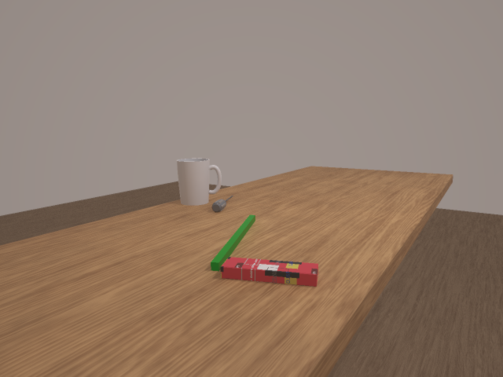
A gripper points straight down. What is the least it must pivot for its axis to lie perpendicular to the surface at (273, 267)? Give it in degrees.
2
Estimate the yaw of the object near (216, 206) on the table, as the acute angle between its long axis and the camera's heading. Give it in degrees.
13
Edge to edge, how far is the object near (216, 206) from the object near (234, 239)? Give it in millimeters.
85
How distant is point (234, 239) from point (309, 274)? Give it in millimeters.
163
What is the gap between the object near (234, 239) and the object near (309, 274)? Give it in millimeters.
9
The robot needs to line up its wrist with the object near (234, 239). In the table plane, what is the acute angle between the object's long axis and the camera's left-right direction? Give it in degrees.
79
